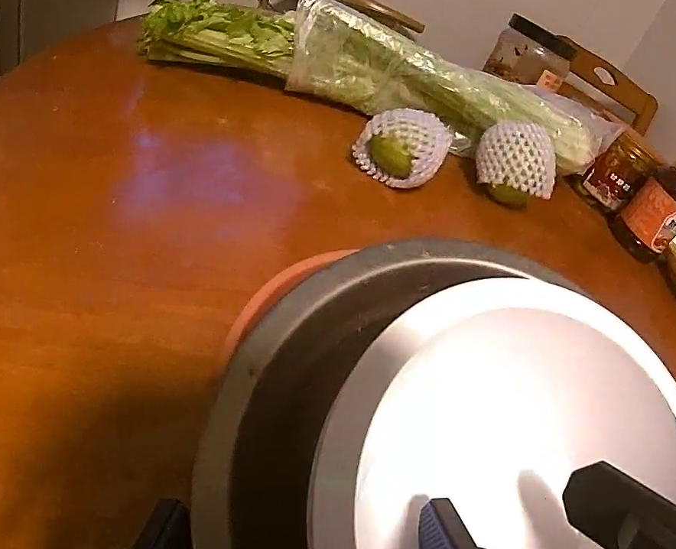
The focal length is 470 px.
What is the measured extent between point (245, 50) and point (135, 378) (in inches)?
11.19

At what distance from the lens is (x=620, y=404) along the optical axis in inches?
4.25

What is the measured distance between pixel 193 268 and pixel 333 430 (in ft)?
0.46

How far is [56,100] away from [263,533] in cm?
32.9

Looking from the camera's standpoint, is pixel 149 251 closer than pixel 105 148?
Yes

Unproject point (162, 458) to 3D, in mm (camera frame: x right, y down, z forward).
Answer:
(-58, 59, 139)

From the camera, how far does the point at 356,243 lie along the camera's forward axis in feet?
0.83

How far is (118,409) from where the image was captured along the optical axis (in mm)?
146

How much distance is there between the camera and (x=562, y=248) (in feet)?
1.16

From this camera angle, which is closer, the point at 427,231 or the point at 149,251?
the point at 149,251

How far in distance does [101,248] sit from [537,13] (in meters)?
1.49

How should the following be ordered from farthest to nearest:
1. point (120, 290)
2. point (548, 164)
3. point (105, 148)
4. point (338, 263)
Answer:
1. point (548, 164)
2. point (105, 148)
3. point (120, 290)
4. point (338, 263)

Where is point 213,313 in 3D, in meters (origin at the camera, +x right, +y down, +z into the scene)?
(-0.051, 0.015, 0.189)

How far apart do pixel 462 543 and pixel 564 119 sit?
398 millimetres

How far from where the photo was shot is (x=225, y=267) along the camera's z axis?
210mm

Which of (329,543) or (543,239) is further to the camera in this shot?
(543,239)

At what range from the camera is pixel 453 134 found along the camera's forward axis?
1.248 ft

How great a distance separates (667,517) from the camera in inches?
3.09

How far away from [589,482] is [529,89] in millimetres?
413

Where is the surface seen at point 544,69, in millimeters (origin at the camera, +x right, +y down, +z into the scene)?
(249, -263, 498)

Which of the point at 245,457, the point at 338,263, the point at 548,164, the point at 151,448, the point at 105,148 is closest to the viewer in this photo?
the point at 245,457

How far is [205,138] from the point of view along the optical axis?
11.30 inches

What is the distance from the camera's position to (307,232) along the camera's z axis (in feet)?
0.81
